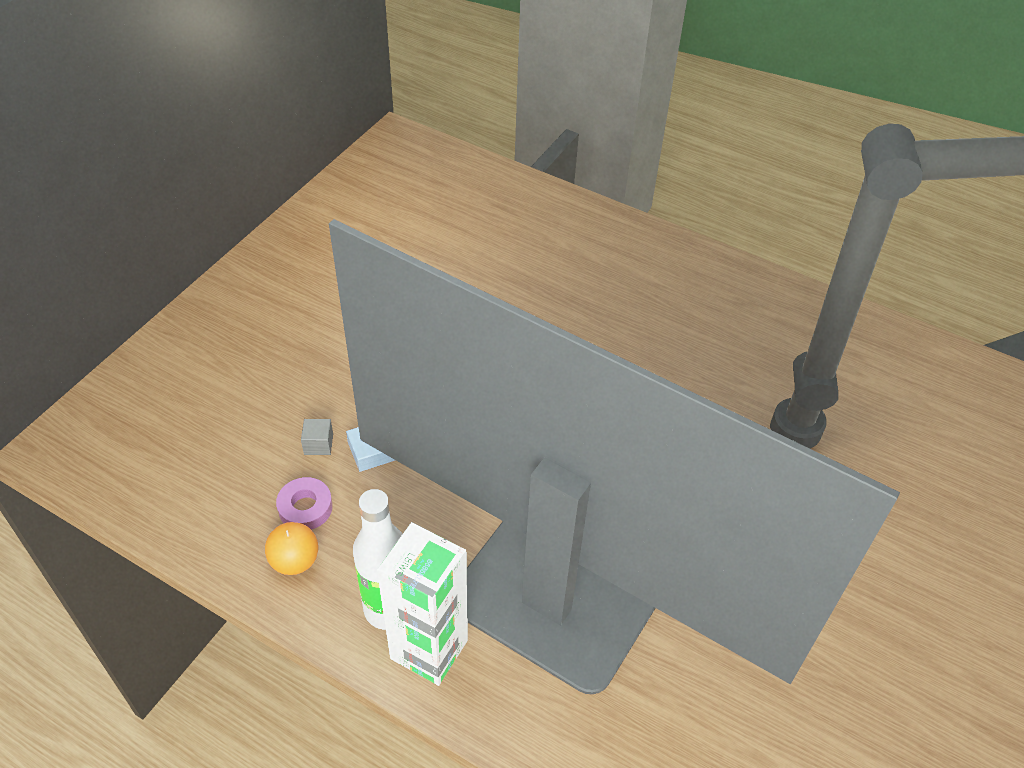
Camera-to-block at pixel <317, 437> range in meters? Digits only. Answer: 1.34
So how far away from us is the monitor at pixel <599, 479> in this picture in meters? Digits only. Answer: 1.00
Checking: how far is the box at pixel <424, 602> from my camera right now in meters? Digits only. Answer: 1.02
